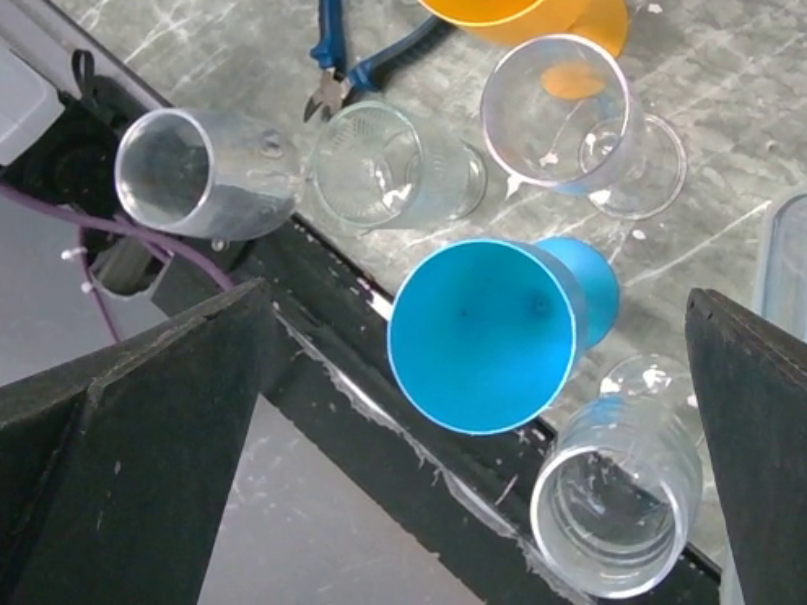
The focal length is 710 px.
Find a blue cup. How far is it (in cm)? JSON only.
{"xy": [506, 304], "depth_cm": 38.8}
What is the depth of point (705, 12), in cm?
43.5
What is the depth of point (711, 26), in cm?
43.4
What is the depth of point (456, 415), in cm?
30.8
